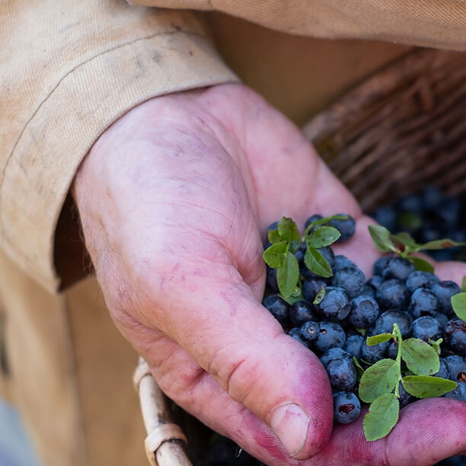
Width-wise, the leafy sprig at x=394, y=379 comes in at 2.9 centimetres.
